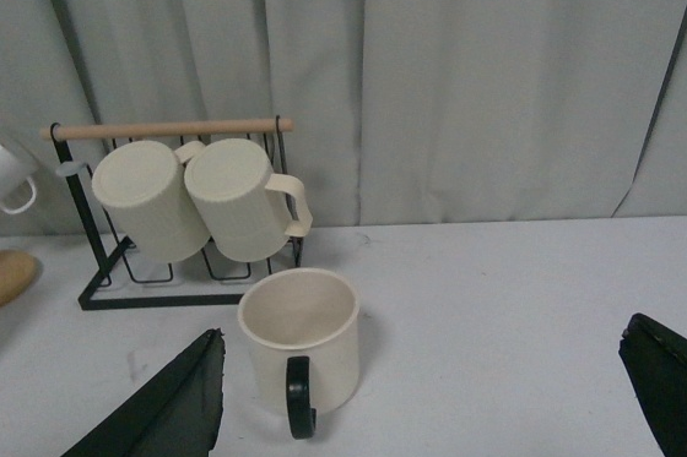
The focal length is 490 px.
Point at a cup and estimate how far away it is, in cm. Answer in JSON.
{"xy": [298, 314], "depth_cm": 43.8}
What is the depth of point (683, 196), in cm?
61.6
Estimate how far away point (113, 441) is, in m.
0.068
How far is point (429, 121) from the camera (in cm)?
53.2
